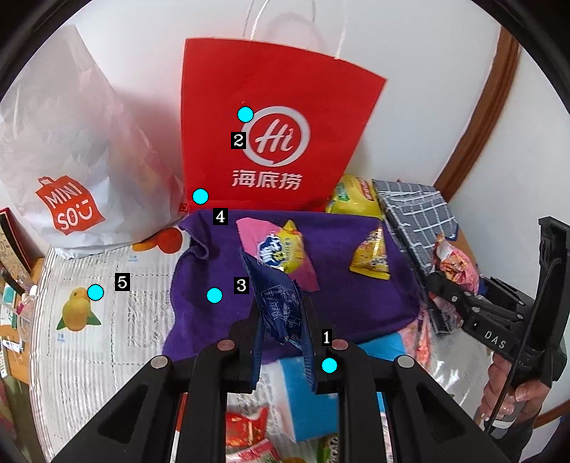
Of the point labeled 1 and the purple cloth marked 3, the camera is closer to the point labeled 1.
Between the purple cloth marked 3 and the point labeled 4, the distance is 139 mm.
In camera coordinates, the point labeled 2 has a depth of 208 mm.
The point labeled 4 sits 291 mm from the camera.
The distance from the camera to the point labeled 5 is 216 mm.
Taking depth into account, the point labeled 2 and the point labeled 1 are 242 mm apart.
